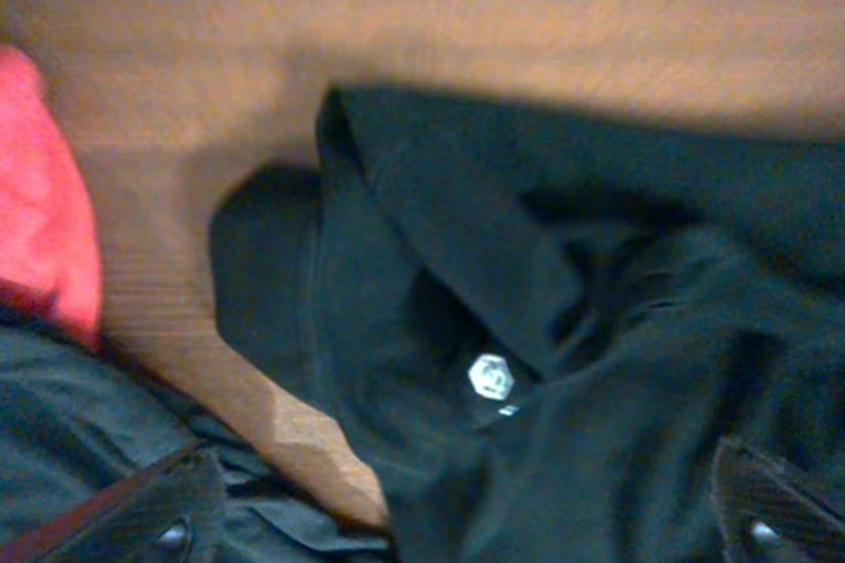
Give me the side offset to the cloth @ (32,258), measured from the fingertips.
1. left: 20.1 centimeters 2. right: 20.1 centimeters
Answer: 1
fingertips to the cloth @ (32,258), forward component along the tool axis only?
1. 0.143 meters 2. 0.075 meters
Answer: 1
